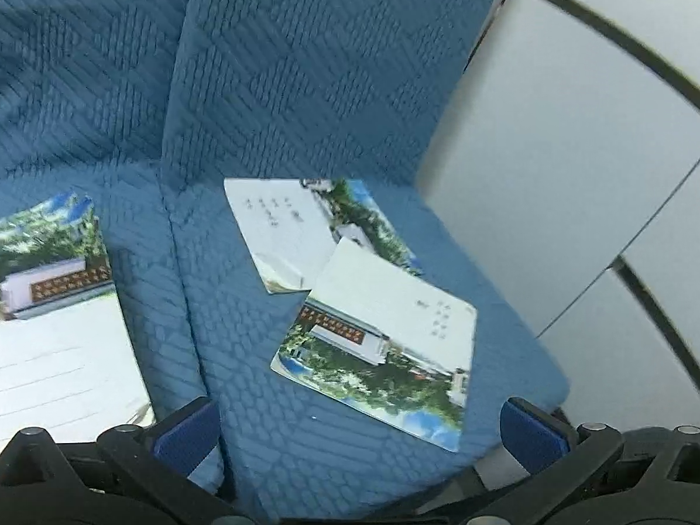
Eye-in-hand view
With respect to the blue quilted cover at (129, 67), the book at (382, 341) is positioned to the right in the frame.
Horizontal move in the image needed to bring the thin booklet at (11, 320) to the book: right.
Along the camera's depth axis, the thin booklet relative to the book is closer.
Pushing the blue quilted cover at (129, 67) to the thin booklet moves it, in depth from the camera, closer
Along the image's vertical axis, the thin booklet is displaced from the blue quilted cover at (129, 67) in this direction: down.
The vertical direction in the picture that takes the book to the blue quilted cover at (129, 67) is up.
